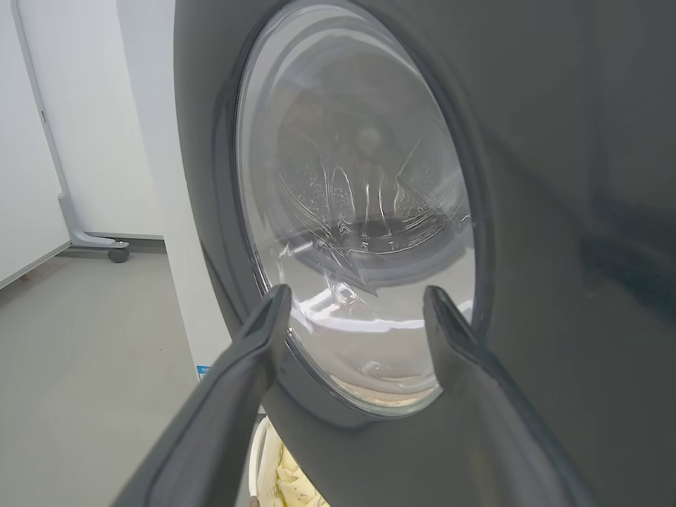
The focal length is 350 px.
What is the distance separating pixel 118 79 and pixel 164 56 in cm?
75.5

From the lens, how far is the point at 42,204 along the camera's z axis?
1021mm

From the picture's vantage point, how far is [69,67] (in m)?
0.936

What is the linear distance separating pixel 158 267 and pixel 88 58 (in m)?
0.608

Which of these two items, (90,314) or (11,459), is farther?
(90,314)

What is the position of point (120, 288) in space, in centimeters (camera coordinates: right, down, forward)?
(-61.9, 9.9, 101.8)

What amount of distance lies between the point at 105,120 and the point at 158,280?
47.9 centimetres

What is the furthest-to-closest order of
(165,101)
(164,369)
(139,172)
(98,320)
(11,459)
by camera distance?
(139,172) > (98,320) > (164,369) > (11,459) > (165,101)

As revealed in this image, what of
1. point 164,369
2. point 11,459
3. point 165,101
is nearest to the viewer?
point 165,101

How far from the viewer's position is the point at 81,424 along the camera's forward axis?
0.632 meters

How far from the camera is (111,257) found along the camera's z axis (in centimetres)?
114.7

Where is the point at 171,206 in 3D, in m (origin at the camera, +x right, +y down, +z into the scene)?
(-0.212, -0.060, 0.453)

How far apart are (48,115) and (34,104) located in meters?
0.040

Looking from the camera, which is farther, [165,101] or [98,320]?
[98,320]

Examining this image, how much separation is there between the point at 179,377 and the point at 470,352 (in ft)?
2.543

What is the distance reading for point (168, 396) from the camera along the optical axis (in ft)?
2.255

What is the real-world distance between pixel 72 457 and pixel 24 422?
0.465 ft

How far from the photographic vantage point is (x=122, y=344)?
81.3 centimetres

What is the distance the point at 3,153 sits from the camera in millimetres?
889

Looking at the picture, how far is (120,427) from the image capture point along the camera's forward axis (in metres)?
0.628

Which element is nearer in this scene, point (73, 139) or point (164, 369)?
point (164, 369)

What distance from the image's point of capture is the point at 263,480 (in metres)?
0.429

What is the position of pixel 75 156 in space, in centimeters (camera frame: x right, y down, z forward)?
(-77.9, -28.8, 104.7)
